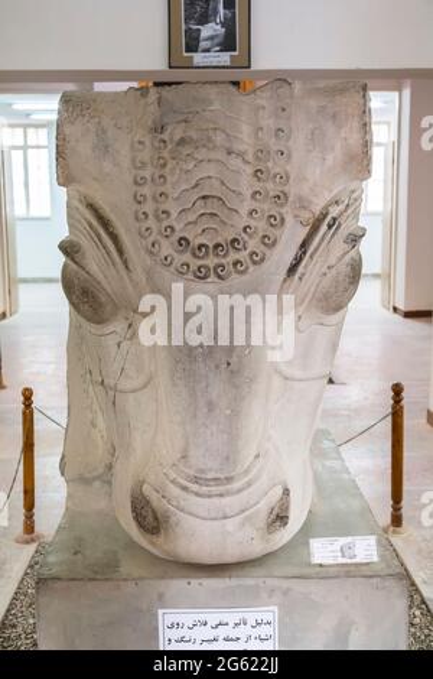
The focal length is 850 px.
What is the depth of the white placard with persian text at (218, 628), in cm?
191.4
